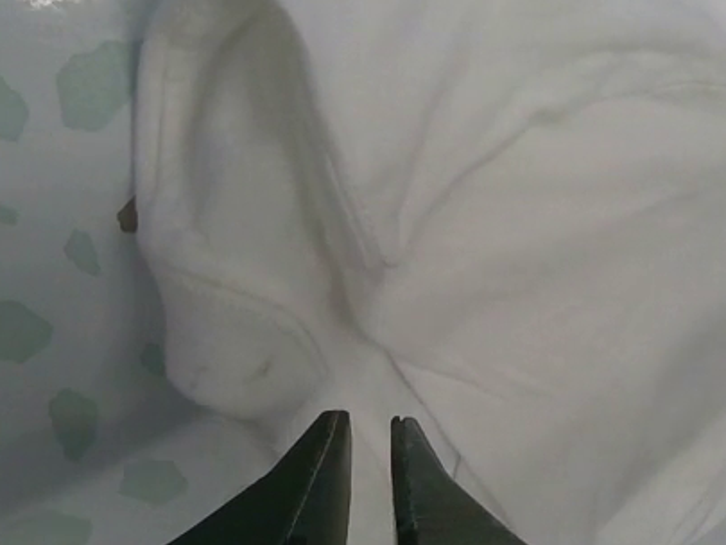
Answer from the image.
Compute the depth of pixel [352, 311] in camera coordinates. The depth is 18.0 cm.
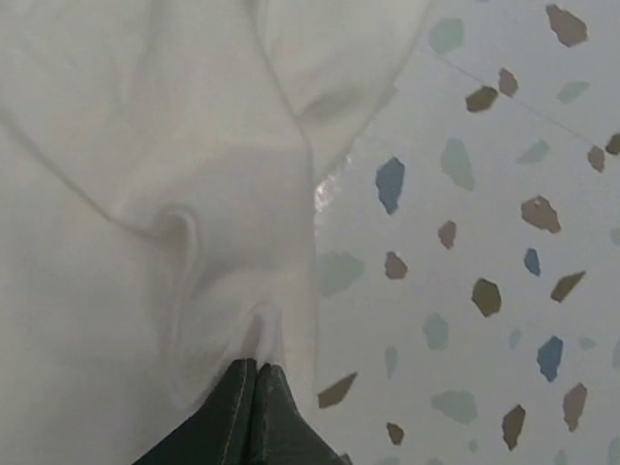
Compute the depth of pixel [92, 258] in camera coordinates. The depth is 17.5 cm.
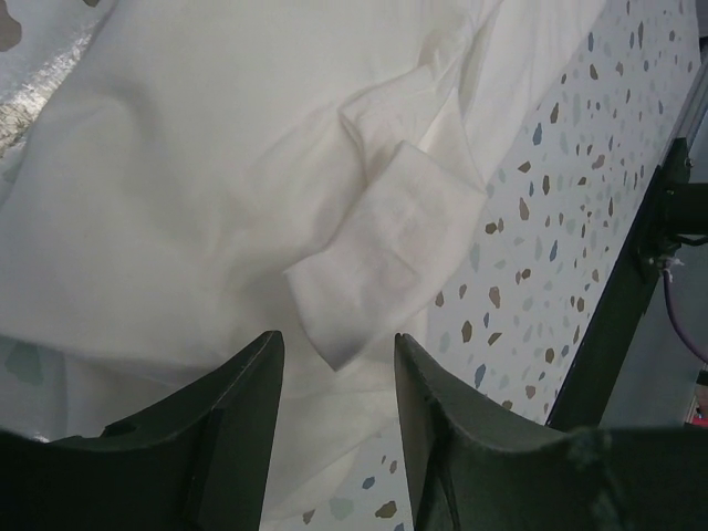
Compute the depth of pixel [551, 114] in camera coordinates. The depth is 34.5 cm.
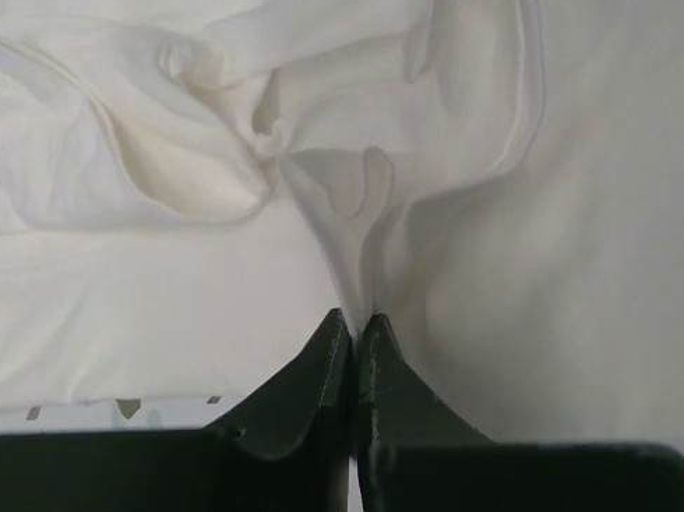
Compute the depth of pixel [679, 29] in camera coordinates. The depth is 15.0 cm.
